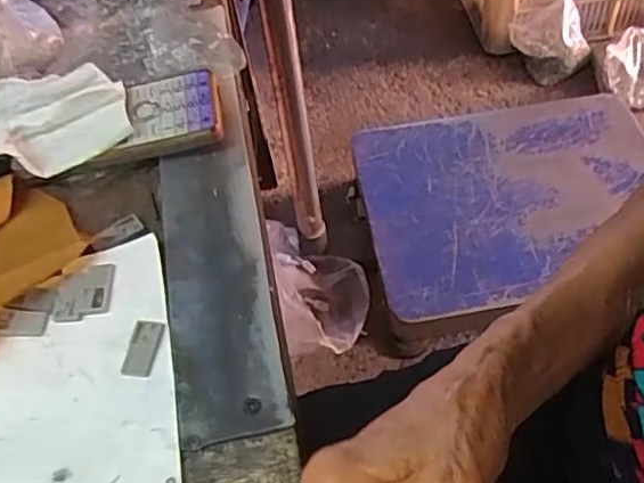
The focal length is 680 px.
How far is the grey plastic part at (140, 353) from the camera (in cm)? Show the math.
Endpoints: (152, 321), (134, 377)
Physical span ~ 2.9 cm
Apparent span = sqrt((152 - 134)**2 + (377 - 321)**2) = 59 px
Depth = focal length * physical span / apparent span = 680 * 2.9 / 59 = 33.4 cm
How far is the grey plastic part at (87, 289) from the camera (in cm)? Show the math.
Endpoints: (55, 292), (112, 292)
Physical span ~ 3.0 cm
Apparent span = 112 - 55 = 57 px
Depth = focal length * physical span / apparent span = 680 * 3.0 / 57 = 35.8 cm
